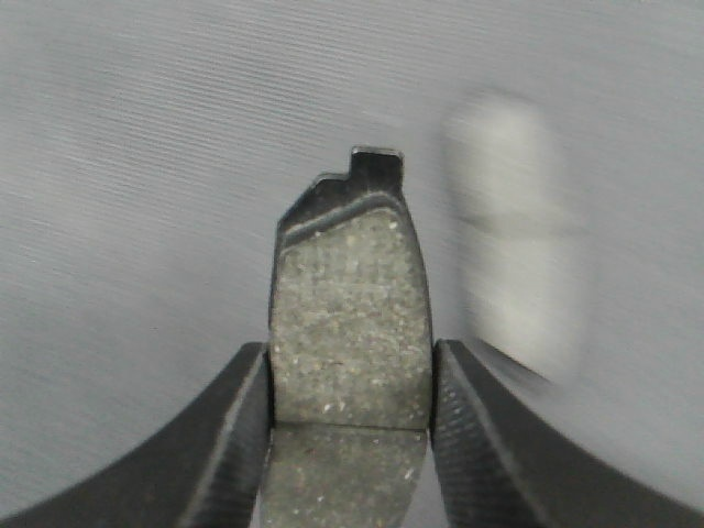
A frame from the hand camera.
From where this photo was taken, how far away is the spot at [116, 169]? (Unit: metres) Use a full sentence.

Measured from the camera, the spot at [116, 169] is 0.248 m away.

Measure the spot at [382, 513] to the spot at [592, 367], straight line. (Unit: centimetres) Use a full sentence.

The 3D distance between the spot at [382, 513] and the spot at [592, 367] comes to 13.2 cm.

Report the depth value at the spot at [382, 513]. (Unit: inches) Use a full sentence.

The camera sees the spot at [382, 513] at a depth of 4.7 in.

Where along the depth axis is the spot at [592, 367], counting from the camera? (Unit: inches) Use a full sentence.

The range from the camera to the spot at [592, 367] is 8.5 in.

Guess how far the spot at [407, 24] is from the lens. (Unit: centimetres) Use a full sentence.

Looking through the camera, the spot at [407, 24] is about 23.4 cm away.

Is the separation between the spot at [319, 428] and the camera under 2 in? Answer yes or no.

no

